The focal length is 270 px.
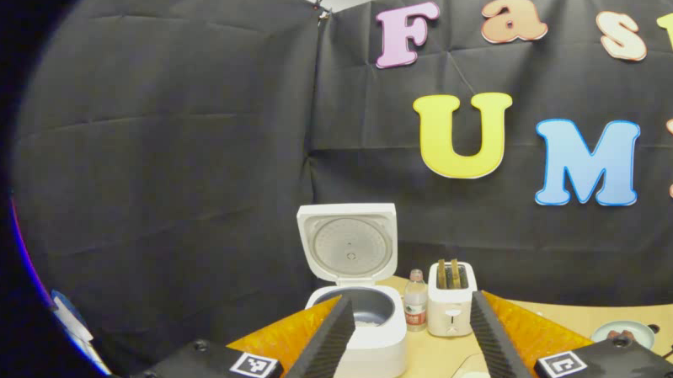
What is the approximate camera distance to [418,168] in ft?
3.23

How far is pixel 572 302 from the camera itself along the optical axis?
0.63 meters

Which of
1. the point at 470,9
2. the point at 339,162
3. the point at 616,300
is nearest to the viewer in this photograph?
the point at 616,300

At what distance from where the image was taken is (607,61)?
42.6 cm

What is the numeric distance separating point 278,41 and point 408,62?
0.67 metres

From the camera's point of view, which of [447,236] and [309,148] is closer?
[447,236]

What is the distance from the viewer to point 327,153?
126.4cm

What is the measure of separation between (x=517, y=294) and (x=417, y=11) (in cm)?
145.1

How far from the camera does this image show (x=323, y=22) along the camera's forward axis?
1328 mm

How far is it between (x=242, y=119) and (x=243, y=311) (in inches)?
35.80

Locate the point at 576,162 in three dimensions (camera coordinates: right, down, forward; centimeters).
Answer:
(73.8, -8.9, 58.9)

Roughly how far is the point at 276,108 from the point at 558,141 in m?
1.16

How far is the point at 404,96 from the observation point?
39.50 inches

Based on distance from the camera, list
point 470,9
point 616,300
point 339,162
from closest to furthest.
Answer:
point 616,300
point 470,9
point 339,162

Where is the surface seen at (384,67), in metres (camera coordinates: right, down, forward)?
(0.183, -0.609, 1.067)

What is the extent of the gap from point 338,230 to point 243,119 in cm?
69.2

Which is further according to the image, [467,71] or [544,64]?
[467,71]

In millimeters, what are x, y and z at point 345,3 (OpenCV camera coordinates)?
(-73, -2078, 2111)

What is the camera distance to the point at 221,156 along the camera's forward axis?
3.274 ft

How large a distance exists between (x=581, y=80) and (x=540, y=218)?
1.860ft

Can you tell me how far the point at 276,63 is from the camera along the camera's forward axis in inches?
45.56

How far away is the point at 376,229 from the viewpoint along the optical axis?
70.3cm

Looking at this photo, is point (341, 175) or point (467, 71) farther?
point (341, 175)
